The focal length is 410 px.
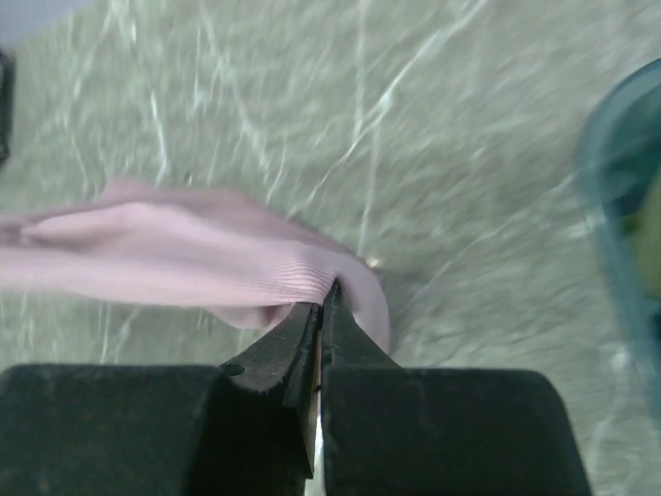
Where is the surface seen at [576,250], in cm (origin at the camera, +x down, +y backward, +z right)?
(0.4, -33.0, 19.5)

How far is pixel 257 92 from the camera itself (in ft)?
1.45

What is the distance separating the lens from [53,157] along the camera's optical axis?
52.8cm

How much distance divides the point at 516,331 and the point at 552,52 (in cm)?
24.5

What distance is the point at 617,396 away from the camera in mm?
311

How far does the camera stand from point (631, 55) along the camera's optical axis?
33.4 centimetres

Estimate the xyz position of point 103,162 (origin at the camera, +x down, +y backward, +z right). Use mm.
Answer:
(-103, -500, -292)

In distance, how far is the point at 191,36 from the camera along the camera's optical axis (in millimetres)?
480

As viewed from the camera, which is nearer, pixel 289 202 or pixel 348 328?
pixel 348 328

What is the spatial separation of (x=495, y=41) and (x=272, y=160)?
0.793 feet

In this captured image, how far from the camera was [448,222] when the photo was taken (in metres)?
0.36

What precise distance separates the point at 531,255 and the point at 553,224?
31mm

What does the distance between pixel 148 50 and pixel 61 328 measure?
0.36 m

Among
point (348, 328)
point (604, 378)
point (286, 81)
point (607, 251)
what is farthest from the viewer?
point (286, 81)

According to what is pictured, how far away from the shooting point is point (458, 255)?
0.36 meters

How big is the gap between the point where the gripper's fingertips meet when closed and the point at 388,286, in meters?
0.23

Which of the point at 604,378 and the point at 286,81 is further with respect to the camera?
the point at 286,81

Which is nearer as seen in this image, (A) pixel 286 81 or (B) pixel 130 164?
(A) pixel 286 81

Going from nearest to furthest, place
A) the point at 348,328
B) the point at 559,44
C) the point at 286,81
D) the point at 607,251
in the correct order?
the point at 348,328 → the point at 607,251 → the point at 559,44 → the point at 286,81

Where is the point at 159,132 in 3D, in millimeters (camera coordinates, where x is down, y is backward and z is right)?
(-134, -478, -212)

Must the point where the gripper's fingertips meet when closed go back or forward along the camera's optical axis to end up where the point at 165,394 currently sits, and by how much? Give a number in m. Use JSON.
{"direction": "back", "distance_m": 0.117}

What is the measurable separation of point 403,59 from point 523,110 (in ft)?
0.41

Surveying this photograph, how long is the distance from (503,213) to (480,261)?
46 mm

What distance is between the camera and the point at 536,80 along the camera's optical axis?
1.164 feet

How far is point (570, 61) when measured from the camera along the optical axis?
34.8 centimetres

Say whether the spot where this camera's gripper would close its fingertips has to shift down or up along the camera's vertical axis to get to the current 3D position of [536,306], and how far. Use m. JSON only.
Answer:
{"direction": "down", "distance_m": 0.031}

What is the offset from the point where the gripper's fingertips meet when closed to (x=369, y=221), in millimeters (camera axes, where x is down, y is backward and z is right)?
(-42, -238, 34)
